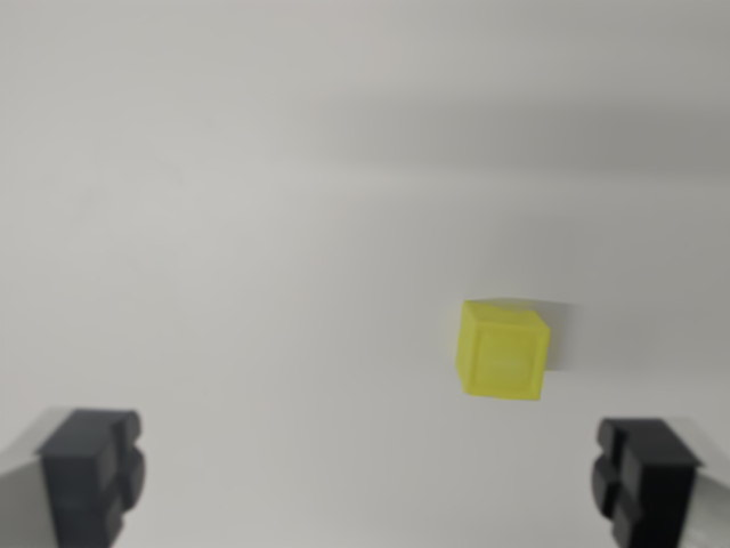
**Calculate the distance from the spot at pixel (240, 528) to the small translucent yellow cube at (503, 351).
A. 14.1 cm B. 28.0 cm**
B. 28.0 cm

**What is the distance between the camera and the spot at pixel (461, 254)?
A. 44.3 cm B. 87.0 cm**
A. 44.3 cm

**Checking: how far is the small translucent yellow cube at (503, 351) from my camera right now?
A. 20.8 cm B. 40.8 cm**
B. 40.8 cm

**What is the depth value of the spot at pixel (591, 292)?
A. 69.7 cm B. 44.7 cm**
B. 44.7 cm

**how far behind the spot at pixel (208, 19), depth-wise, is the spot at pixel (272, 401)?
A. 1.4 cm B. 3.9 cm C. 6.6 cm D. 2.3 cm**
C. 6.6 cm

